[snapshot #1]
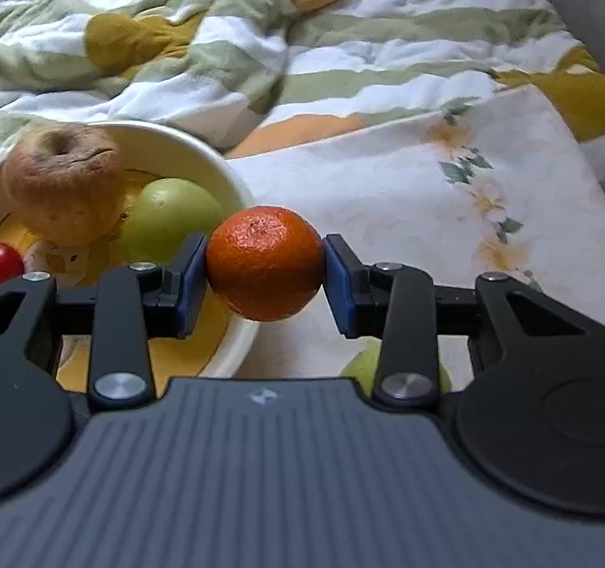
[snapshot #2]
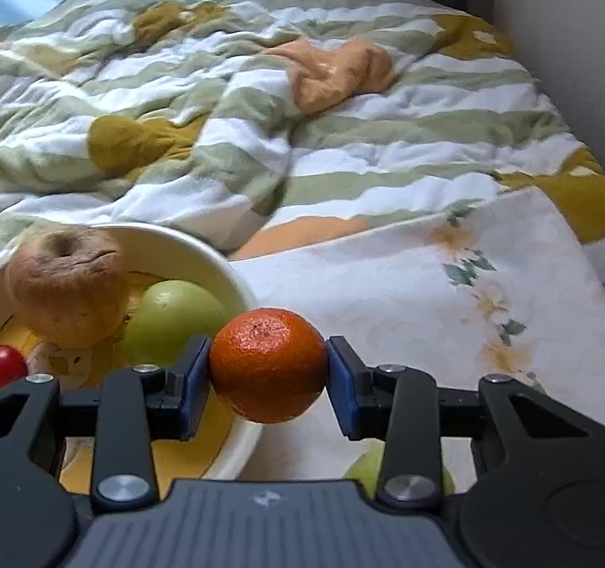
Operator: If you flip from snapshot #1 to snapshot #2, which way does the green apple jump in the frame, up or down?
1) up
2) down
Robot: 2)
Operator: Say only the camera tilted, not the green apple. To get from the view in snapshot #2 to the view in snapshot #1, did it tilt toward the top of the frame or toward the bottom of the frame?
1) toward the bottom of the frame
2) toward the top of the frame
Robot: 1)
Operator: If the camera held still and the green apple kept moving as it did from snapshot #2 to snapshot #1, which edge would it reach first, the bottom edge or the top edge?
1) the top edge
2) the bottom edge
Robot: 1)
